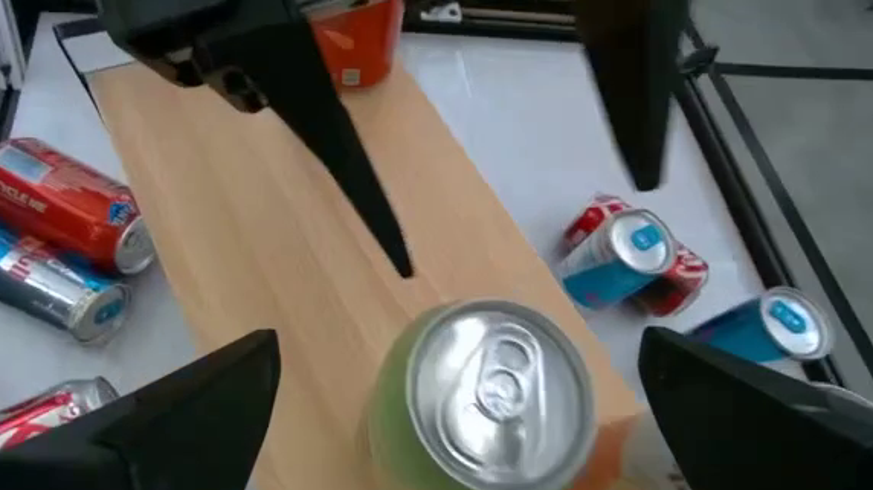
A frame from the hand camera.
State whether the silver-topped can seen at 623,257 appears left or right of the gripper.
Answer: Right, no doubt.
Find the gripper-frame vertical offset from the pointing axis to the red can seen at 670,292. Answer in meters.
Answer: The gripper's vertical error to the red can seen at 670,292, expressed in its own frame, is 0.111 meters down.
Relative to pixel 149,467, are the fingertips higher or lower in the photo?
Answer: The fingertips are higher in the photo.
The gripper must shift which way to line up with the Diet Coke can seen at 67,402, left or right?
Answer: It's left for the Diet Coke can seen at 67,402.
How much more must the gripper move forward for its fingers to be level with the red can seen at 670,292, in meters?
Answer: 0.300 meters forward.
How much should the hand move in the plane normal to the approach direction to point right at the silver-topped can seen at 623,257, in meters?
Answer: The sideways and vertical offset from the gripper's axis to the silver-topped can seen at 623,257 is 0.130 meters right and 0.052 meters down.
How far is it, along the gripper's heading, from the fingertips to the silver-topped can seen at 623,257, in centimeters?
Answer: It's 22.0 centimeters.
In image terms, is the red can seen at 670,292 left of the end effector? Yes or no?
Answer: no
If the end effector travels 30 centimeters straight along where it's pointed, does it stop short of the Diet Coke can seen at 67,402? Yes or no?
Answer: no
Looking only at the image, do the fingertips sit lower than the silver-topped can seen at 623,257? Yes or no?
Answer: Yes.
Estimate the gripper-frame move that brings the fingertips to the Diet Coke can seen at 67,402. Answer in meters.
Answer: In the end effector's own frame, reaching the Diet Coke can seen at 67,402 takes a move of 0.219 meters left, 0.121 meters down and 0.153 meters forward.
